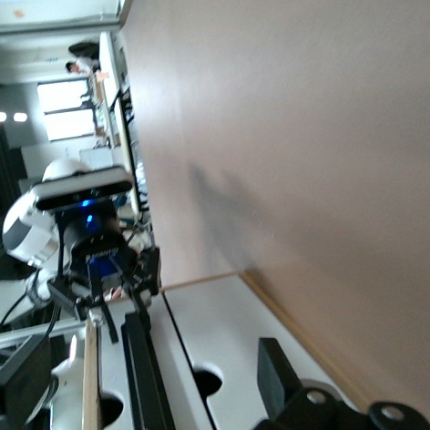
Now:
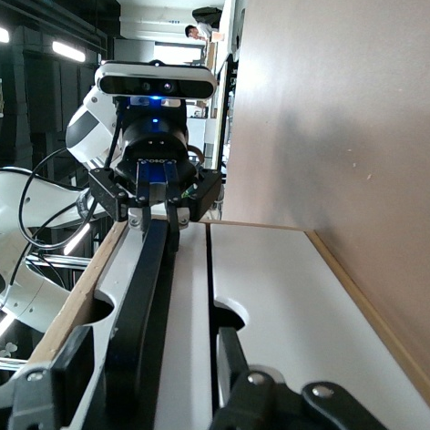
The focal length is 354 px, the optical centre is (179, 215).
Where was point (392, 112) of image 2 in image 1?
[275, 190]
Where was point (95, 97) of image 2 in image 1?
[29, 212]
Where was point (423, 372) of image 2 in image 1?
[343, 373]
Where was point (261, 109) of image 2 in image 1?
[168, 157]
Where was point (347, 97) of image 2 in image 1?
[241, 169]
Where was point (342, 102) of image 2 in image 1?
[238, 172]
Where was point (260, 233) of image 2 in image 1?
[206, 289]
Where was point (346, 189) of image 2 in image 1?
[260, 241]
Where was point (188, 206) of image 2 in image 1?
[147, 287]
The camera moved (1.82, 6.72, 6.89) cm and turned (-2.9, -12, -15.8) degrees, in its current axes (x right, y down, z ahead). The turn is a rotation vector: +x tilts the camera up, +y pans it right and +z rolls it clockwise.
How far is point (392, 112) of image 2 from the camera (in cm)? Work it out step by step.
Match in image 1: (275, 190)
Lens distortion: small
Corrected for the turn = (275, 190) rotated by (2.9, 12, 15.8) degrees = (366, 210)
Shift in y = 210 − 112 = 98 px
Pixels from centre = 210 − 215 = -5 px
Depth = (focal length × move down − pixels from centre × move ahead) / shift = (354 × 6.72 − (-5) × 6.89) / 98 = (2378.88 − (-34.45)) / 98 = 2413.33 / 98 = 24.6 cm
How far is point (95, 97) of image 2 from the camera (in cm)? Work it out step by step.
Match in image 1: (29, 212)
Lens distortion: small
Corrected for the turn = (29, 212) rotated by (2.9, 12, 15.8) degrees = (117, 166)
Shift in y = 166 − 97 = 69 px
Pixels from centre = 166 − 215 = -49 px
Depth = (focal length × move down − pixels from centre × move ahead) / shift = (354 × 6.72 − (-49) × 6.89) / 69 = (2378.88 − (-337.61)) / 69 = 2716.49 / 69 = 39.4 cm
